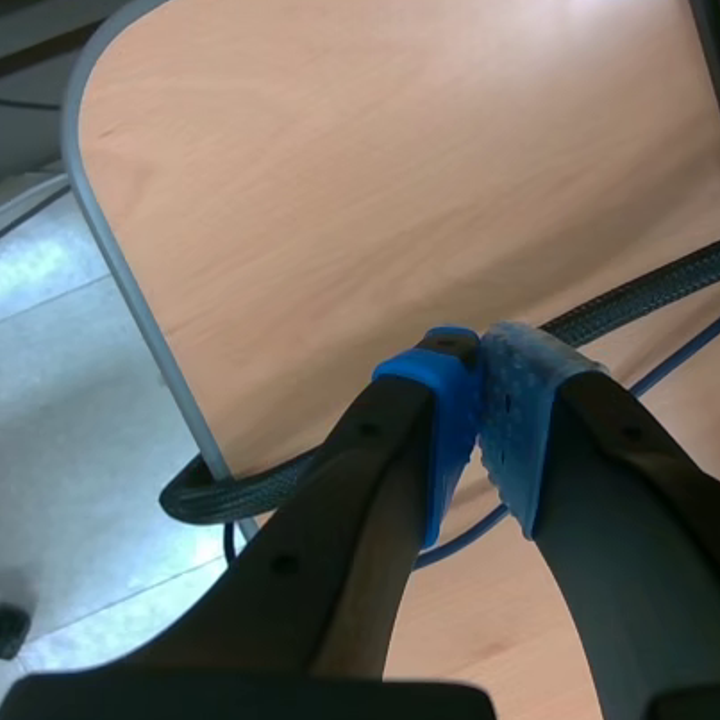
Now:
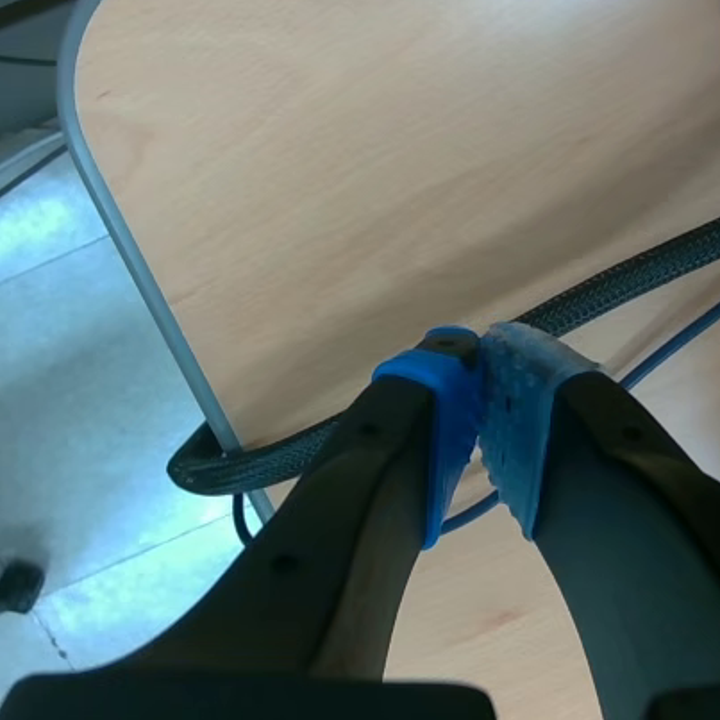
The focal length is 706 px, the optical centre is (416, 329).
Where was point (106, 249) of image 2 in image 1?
[102, 289]
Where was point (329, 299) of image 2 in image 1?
[320, 331]
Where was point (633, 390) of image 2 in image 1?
hidden
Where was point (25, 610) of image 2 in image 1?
[10, 656]
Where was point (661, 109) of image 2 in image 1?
[638, 150]
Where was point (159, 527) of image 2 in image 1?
[149, 570]
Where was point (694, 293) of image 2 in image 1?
[673, 326]
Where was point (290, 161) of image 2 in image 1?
[283, 199]
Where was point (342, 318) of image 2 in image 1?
[332, 350]
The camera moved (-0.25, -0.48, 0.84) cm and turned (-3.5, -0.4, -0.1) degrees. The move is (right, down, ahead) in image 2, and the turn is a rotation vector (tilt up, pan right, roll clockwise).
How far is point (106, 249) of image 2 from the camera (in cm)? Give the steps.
Match in image 1: (102, 289)
Lens distortion: small
With the camera's turn undone = (102, 289) rotated by (3.5, 0.4, 0.1) degrees = (106, 245)
Disparity in y = 245 - 249 = -4 px, too small to triangulate
Estimated depth: about 96.9 cm
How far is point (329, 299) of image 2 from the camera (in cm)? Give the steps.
Match in image 1: (320, 331)
Lens distortion: small
With the camera's turn undone = (320, 331) rotated by (3.5, 0.4, 0.1) degrees = (325, 288)
Disparity in y = 288 - 299 = -11 px
Pixels from centre = 288 - 329 = -41 px
Depth = (focal length * move down - pixels from centre * move ahead) / disparity = (706 * (-0.48) - (-41) * 0.84) / (-11) = (-338.88 - (-34.44)) / (-11) = -304.44 / (-11) = 27.7 cm
